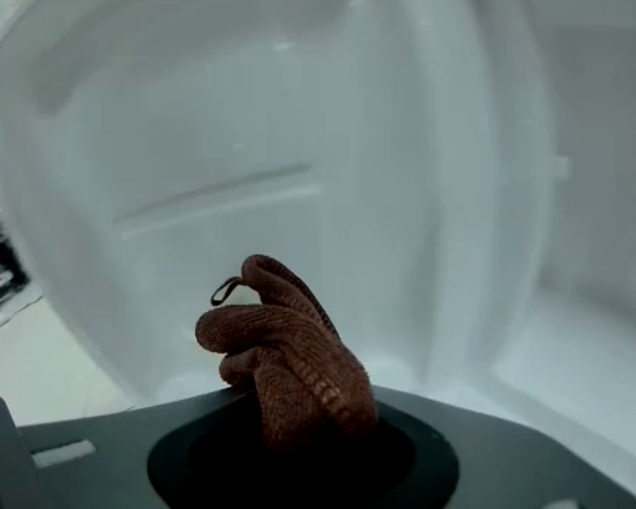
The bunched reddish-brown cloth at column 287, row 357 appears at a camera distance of 2.4 inches.
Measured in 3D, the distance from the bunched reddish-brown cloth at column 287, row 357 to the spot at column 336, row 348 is 0.6 inches.
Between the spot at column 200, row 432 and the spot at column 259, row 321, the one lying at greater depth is the spot at column 259, row 321.
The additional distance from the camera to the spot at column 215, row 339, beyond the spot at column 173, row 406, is 1.0 inches.
